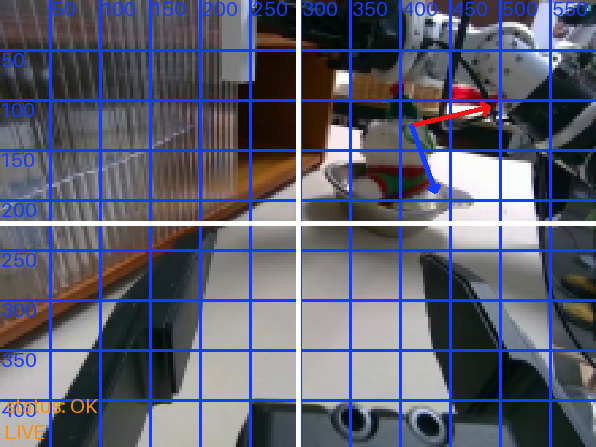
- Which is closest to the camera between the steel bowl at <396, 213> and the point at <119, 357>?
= point at <119, 357>
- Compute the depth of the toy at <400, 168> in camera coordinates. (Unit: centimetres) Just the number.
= 36.5
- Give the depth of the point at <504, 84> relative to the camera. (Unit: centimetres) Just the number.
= 30.4
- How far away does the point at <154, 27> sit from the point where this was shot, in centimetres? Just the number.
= 22.0
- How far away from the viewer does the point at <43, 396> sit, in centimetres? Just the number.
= 19.1
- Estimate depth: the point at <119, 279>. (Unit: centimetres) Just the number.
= 27.0
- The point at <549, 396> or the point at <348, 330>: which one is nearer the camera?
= point at <549, 396>
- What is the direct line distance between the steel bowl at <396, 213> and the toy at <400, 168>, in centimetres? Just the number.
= 5.2
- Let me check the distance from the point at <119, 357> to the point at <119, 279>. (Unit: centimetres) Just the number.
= 23.2
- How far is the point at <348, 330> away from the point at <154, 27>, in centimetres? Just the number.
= 23.0
